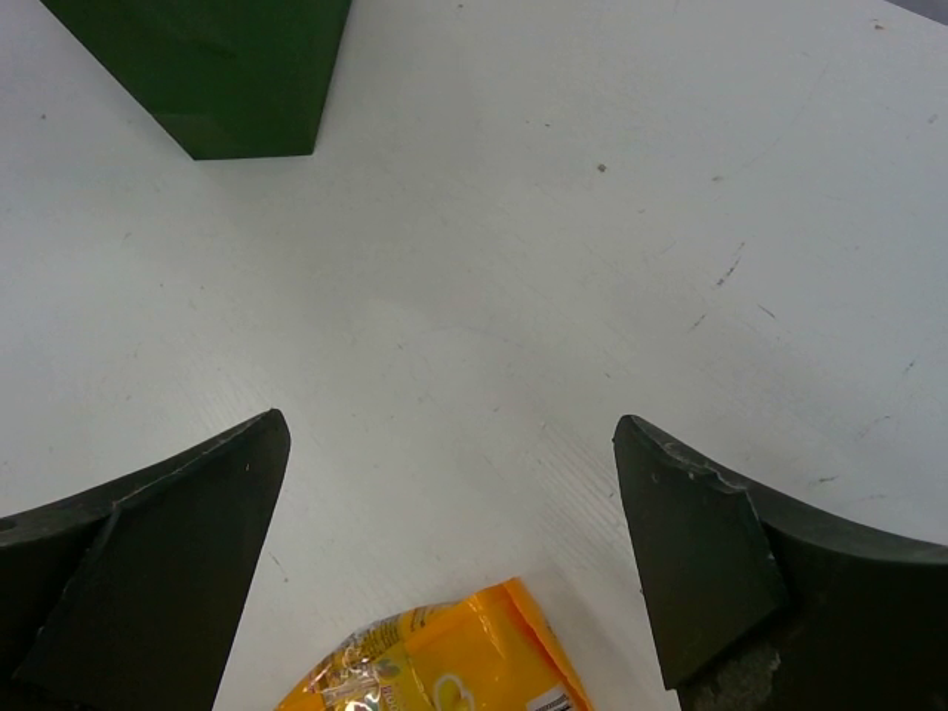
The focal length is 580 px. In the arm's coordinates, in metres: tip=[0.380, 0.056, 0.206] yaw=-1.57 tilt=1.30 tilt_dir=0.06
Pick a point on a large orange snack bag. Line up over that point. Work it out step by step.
Large orange snack bag: at (485, 652)
Going straight down, the gripper lands at: (527, 527)
Offset right in the picture ≈ -0.011 m
Offset up in the picture ≈ -0.059 m
Picture right, in the arm's axes = (cos(yaw), sin(yaw)) = (cos(-1.57), sin(-1.57)) = (0.001, -1.000)
Picture up, in the arm's axes = (-sin(yaw), cos(yaw)) = (1.000, 0.001)
Move = offset right * picture right + offset up * picture up = -0.011 * (0.001, -1.000) + (-0.059) * (1.000, 0.001) = (-0.059, 0.011) m
New position = tip + move = (0.380, 0.056) + (-0.059, 0.011) = (0.321, 0.067) m
Distance to move = sqrt((-0.059)^2 + 0.011^2) = 0.060 m
Lined up before the move (within 0.02 m)? 0.060 >= 0.02, so no
